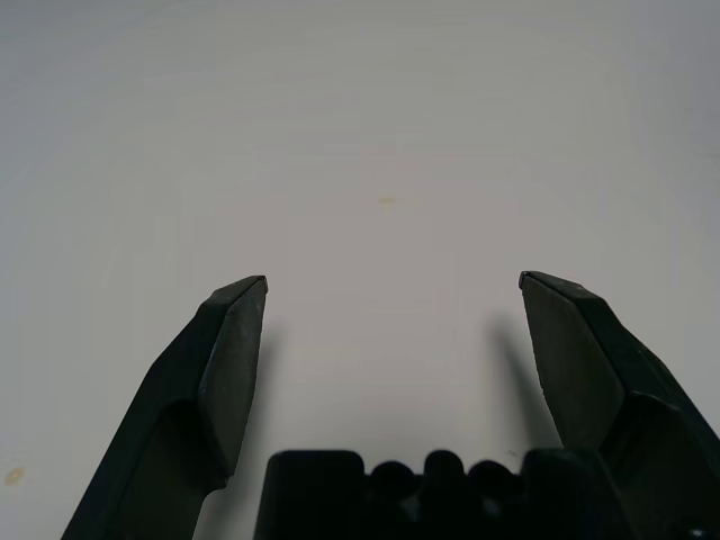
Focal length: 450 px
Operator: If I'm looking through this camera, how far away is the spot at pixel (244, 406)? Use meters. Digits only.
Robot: 0.097
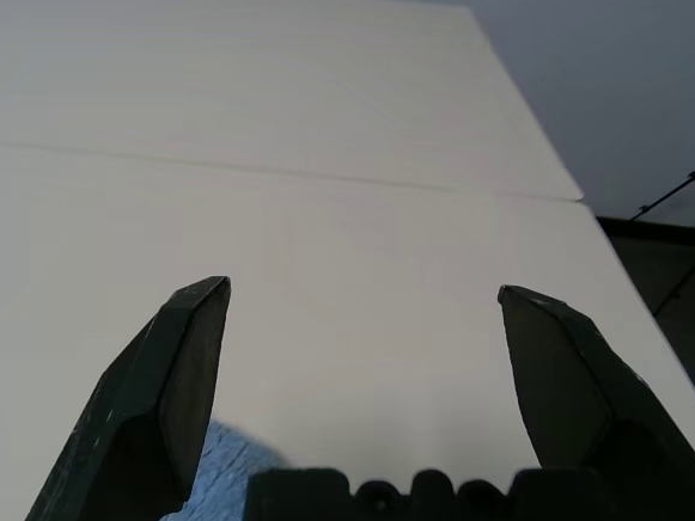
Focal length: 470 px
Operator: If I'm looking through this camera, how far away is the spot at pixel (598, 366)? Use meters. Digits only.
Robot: 0.087
